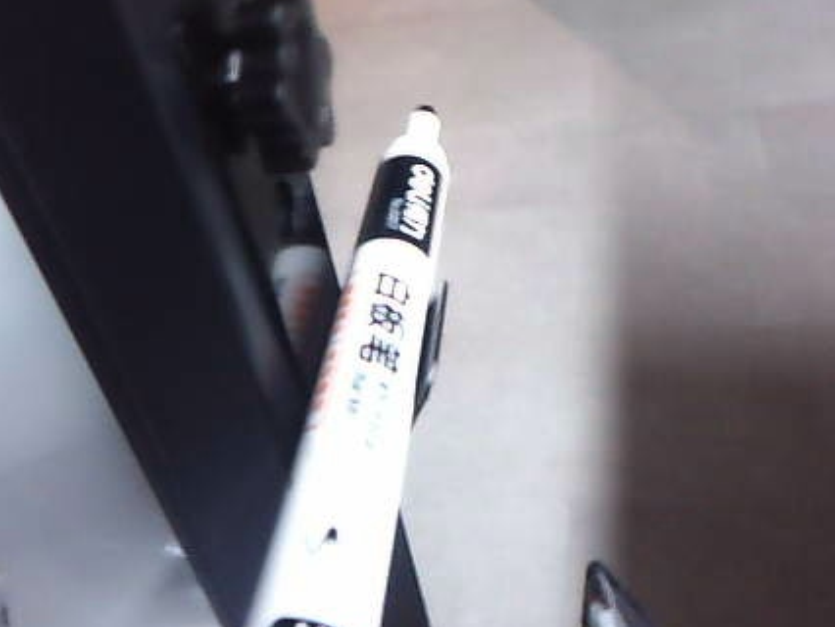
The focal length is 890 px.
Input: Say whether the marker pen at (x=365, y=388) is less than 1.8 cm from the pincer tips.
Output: no
